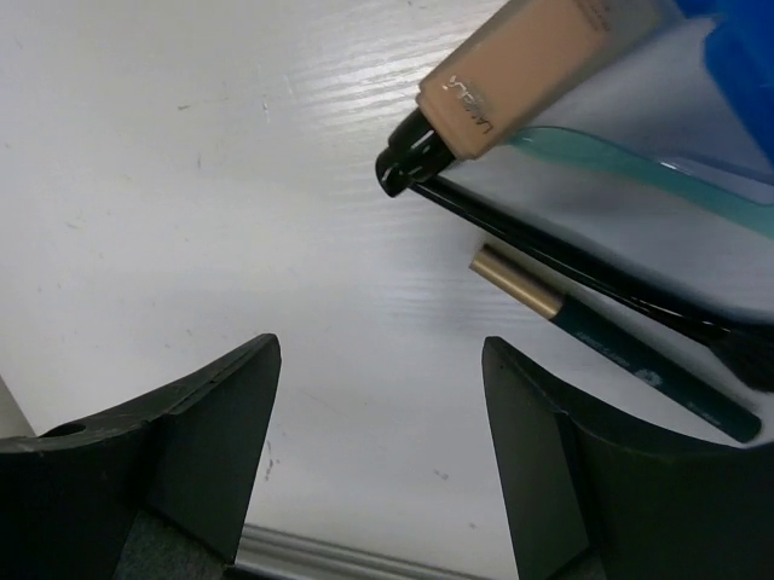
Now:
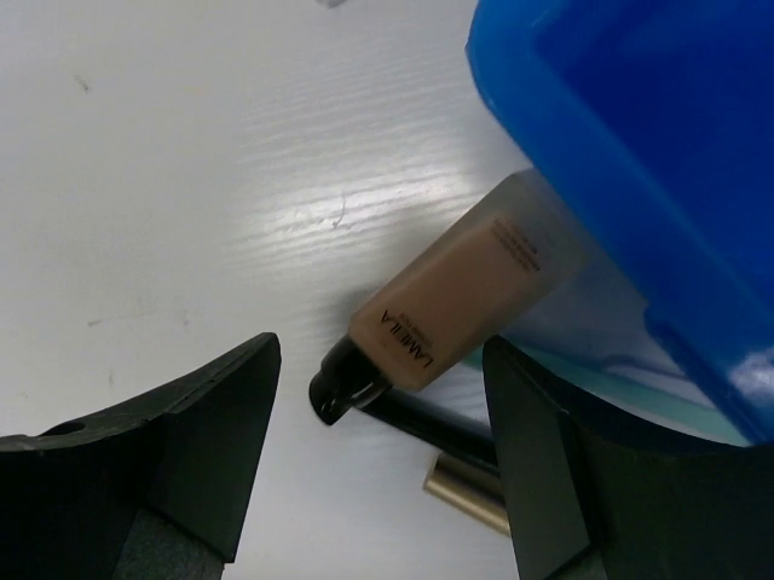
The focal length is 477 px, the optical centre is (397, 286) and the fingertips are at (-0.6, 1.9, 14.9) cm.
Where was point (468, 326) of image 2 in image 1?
[532, 92]
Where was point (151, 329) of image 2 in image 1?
[234, 114]
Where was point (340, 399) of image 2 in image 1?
[403, 171]
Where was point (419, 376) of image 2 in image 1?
[477, 143]
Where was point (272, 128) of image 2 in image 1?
out of view
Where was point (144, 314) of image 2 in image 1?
[227, 100]
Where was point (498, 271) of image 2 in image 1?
[568, 33]
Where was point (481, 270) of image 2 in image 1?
[551, 32]
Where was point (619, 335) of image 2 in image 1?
[678, 126]
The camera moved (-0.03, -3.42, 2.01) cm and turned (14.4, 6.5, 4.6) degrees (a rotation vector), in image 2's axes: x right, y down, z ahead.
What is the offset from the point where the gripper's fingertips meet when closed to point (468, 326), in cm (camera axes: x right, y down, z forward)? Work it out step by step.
Match in image 1: (532, 92)
Lens distortion: small
Corrected for the turn = (532, 92) rotated by (-14.4, -6.5, -4.6) degrees = (458, 217)
Shift in y = 217 - 326 = -109 px
Pixels from centre = 217 - 286 = -69 px
Depth = (focal length · move down - pixels from centre · move ahead) / shift = (477 · (-3.42) - (-69) · 2.01) / (-109) = (-1631.34 - (-138.69)) / (-109) = -1492.65 / (-109) = 13.7 cm
Right of the camera = (x - centre x) · depth / focal length = (468 - 397) · 13.7 / 477 = 2.0 cm
Down from the camera = (y - centre y) · depth / focal length = (326 - 286) · 13.7 / 477 = 1.1 cm
From the fingertips = (right, down, depth) - fingertips = (2.0, 1.1, 13.7) - (-0.6, 1.9, 14.9) = (2.6, -0.8, -1.2) cm
Between the fingers? maybe
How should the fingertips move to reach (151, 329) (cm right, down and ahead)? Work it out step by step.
Match in image 1: (234, 114)
Lens distortion: small
Corrected for the turn = (234, 114) rotated by (-14.4, -6.5, -4.6) degrees = (173, 251)
Shift in y = 251 - 329 = -78 px
Pixels from centre = 251 - 286 = -35 px
Depth = (focal length · move down - pixels from centre · move ahead) / shift = (477 · (-3.42) - (-35) · 2.01) / (-78) = (-1631.34 - (-70.35)) / (-78) = -1560.99 / (-78) = 20.0 cm
Right of the camera = (x - centre x) · depth / focal length = (151 - 397) · 20.0 / 477 = -10.3 cm
Down from the camera = (y - centre y) · depth / focal length = (329 - 286) · 20.0 / 477 = 1.8 cm
From the fingertips = (right, down, depth) - fingertips = (-10.3, 1.8, 20.0) - (-0.6, 1.9, 14.9) = (-9.7, -0.1, 5.1) cm
Between the fingers? no
